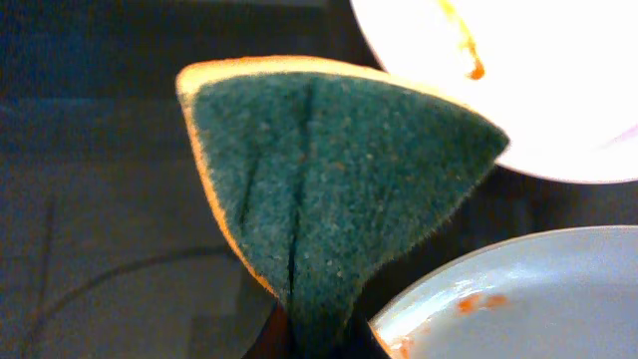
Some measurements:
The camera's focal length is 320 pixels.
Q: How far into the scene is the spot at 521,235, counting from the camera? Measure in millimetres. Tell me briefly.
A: Roughly 137mm from the viewpoint.
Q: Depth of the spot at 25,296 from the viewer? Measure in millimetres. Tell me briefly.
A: It's about 110mm away.
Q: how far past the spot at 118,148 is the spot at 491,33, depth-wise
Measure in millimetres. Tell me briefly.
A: It's 26mm deeper.
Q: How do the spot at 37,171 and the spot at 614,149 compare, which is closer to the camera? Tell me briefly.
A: It's the spot at 37,171.
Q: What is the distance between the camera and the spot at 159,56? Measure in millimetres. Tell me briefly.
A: Around 133mm.
